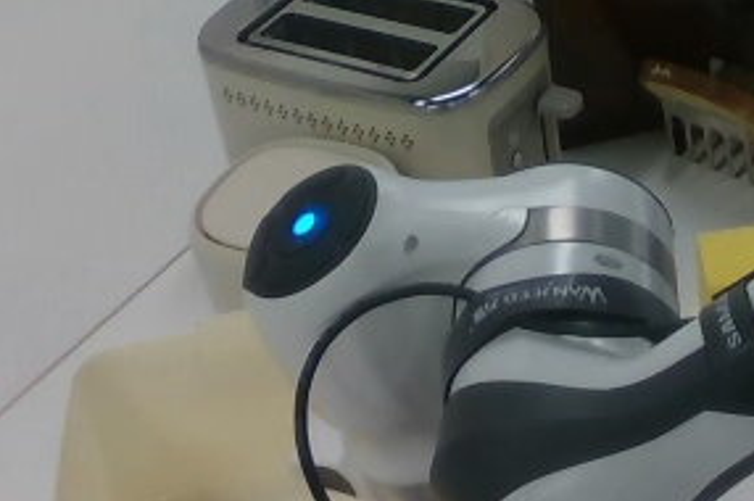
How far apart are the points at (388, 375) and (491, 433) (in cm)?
9.1
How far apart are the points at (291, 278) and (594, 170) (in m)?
0.133
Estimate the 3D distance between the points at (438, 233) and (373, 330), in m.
0.048
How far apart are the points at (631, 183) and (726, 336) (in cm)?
13.2
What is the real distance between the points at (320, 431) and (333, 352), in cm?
14.2
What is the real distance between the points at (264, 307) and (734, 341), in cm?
20.1
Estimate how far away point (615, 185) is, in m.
0.678
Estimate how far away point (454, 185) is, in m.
0.674
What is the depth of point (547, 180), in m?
0.675
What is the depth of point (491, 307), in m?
0.635
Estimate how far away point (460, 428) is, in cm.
60.3
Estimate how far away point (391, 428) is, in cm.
68.4
